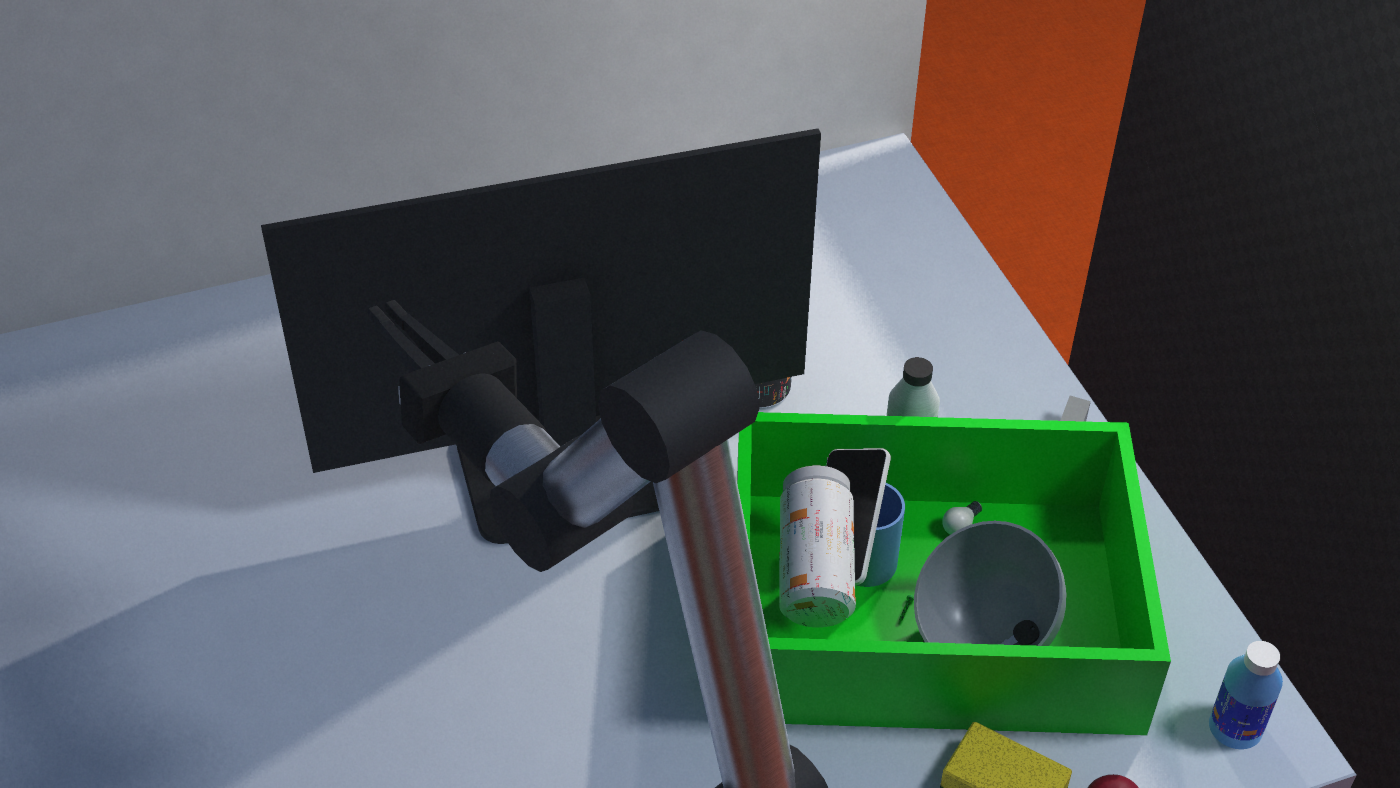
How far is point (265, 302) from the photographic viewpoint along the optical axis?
2.193 meters

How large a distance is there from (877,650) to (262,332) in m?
0.869

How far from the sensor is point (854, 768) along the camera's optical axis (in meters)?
1.751

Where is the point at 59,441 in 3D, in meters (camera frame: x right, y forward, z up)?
(-0.704, 2.034, -0.052)

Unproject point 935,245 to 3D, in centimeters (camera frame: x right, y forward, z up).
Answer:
(28.9, 227.4, 18.2)

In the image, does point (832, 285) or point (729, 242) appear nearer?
point (729, 242)

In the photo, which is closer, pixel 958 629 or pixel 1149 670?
pixel 1149 670

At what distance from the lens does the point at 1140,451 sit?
2768mm

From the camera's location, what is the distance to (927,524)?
1.958 meters

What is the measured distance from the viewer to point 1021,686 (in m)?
1.729

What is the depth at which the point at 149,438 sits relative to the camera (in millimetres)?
2039

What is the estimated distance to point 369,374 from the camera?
1.825 meters

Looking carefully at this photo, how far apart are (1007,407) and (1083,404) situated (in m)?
0.089

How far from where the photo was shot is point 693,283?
186.2 cm

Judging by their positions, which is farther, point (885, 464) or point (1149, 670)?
point (885, 464)

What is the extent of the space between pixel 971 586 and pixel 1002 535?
6.7 cm

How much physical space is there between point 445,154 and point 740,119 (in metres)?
0.377
